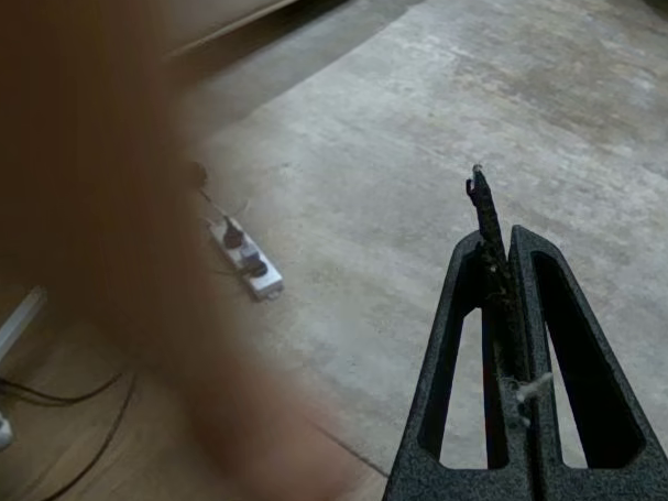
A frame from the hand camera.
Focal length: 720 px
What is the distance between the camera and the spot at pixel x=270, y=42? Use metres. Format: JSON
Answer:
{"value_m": 2.026}
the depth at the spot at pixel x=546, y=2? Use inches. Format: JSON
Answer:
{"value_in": 82.5}
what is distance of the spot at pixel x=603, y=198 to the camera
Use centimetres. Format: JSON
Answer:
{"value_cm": 149.7}
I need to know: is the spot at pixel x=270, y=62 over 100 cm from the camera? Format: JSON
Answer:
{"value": true}
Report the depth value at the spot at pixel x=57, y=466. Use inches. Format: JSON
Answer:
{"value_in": 47.3}
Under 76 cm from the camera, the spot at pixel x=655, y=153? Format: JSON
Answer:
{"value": false}
